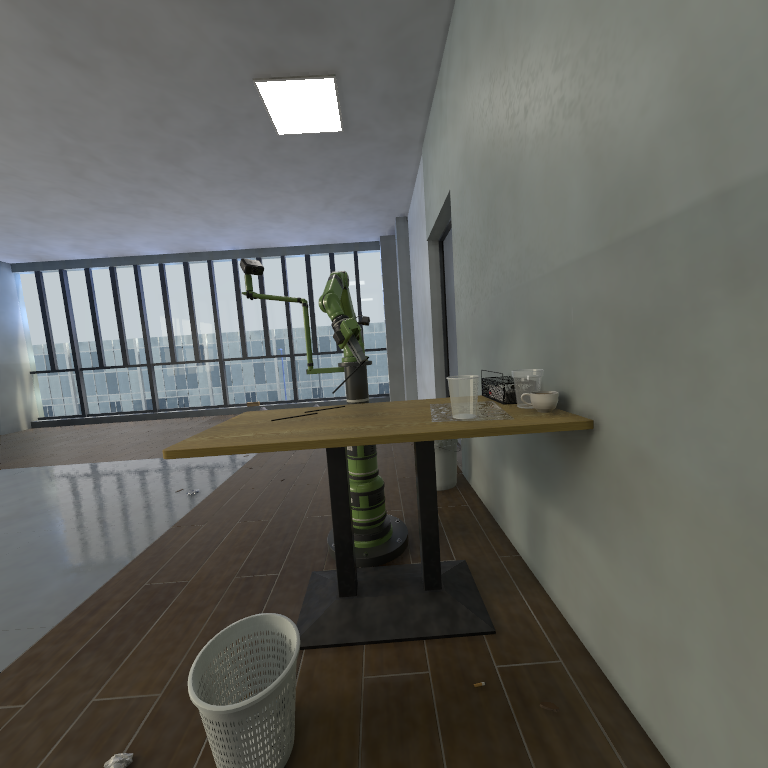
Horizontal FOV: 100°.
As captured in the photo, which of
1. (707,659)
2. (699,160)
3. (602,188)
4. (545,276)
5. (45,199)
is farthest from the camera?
(45,199)

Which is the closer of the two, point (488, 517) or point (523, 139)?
point (523, 139)

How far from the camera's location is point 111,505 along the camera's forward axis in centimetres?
235.9

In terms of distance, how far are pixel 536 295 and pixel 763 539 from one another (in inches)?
34.89

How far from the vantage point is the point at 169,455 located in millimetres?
893

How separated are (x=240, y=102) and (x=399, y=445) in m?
3.238

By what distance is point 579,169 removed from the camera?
90.8 cm

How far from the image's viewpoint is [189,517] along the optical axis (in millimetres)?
2093

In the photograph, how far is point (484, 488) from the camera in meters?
1.982

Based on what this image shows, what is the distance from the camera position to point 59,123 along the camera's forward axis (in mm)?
2636

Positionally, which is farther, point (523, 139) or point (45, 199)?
point (45, 199)

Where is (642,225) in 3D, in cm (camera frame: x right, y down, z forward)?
(56.8, -34.9, 71.2)

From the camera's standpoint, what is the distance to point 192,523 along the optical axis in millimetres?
2012

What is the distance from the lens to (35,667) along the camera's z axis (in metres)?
1.094

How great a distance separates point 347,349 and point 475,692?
4.259 feet

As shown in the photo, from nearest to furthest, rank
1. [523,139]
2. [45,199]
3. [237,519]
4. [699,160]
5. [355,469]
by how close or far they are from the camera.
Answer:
[699,160], [523,139], [355,469], [237,519], [45,199]

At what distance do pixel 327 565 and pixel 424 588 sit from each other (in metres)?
0.508

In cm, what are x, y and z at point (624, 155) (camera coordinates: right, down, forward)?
(55.6, -52.8, 74.8)

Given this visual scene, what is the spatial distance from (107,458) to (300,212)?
3.881 meters

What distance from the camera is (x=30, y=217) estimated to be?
417.6 centimetres

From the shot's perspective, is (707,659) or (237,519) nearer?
(707,659)

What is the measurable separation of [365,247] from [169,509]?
5.136m

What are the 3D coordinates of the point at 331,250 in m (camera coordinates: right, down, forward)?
(-0.961, -2.444, 5.929)
